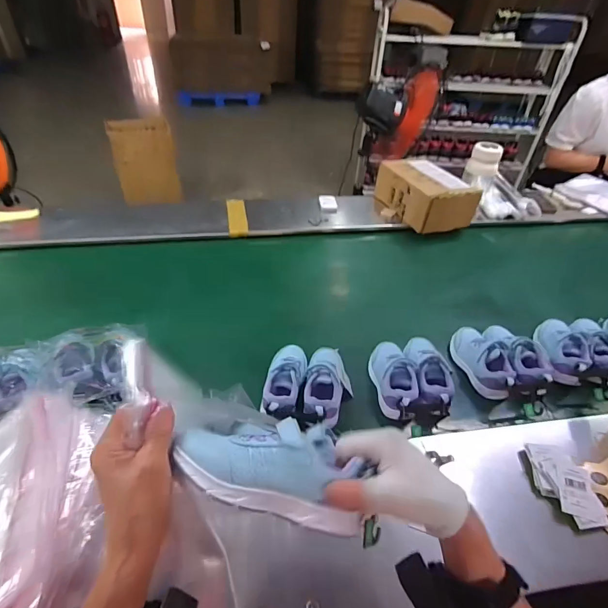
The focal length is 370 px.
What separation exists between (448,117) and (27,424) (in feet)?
9.281

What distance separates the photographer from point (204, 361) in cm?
119.9

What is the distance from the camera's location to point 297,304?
121.7 cm

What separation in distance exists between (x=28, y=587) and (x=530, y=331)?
1008 millimetres

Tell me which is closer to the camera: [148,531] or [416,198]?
[148,531]

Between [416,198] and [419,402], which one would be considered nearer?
[419,402]

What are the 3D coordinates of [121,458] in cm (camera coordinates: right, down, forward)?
(-15.4, 13.1, 29.8)

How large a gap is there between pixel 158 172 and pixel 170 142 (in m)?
0.203

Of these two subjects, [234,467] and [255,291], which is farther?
[255,291]

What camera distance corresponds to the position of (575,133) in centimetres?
160.5

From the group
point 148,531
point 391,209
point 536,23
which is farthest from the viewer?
point 536,23

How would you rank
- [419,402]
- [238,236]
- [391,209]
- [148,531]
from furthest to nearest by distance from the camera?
[391,209], [238,236], [419,402], [148,531]

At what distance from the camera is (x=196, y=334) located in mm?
1197

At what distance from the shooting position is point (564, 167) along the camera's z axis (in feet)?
5.517

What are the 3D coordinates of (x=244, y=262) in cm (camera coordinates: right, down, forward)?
(-19.1, -12.7, 119.8)

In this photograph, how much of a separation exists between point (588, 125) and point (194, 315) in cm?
169.4

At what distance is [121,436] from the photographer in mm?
302

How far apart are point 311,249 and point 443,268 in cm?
40.1

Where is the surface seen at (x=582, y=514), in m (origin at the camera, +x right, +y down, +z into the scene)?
(0.404, 0.307, 0.531)

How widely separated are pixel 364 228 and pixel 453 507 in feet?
3.309

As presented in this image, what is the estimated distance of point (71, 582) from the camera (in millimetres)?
296

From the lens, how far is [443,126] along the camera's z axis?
259.1 centimetres

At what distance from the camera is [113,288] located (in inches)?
45.44
